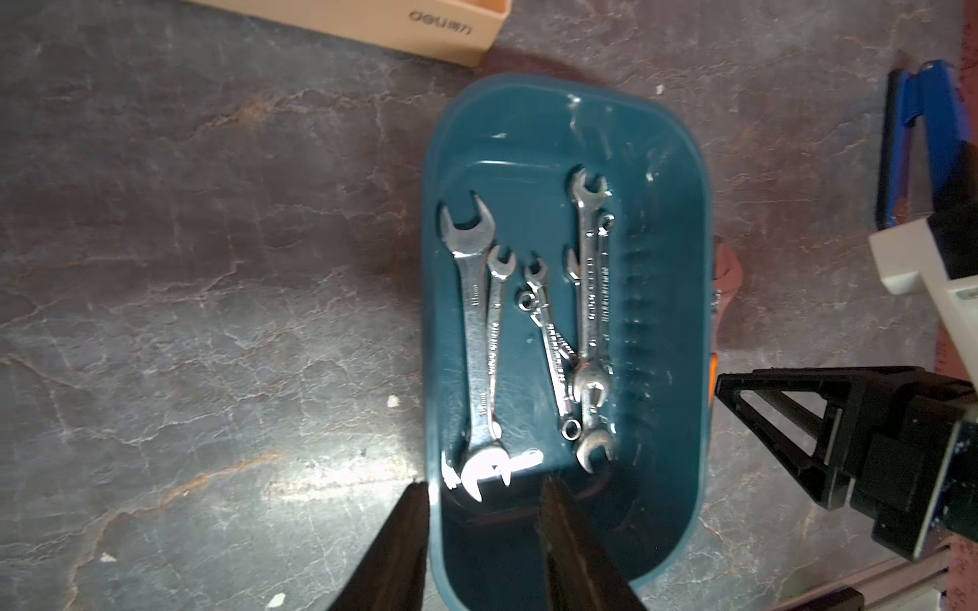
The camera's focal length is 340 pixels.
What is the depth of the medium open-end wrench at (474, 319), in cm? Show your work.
Real span ≈ 14.5 cm
Edge pixels: (467, 229), (488, 477)
Span in the image = sqrt((488 - 467)^2 + (477 - 229)^2) = 249 px
Depth = focal length * real span / span in the image = 340 * 14.5 / 249 = 19.8 cm
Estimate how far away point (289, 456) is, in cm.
18.7
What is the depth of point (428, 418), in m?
0.145
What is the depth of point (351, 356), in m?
0.196
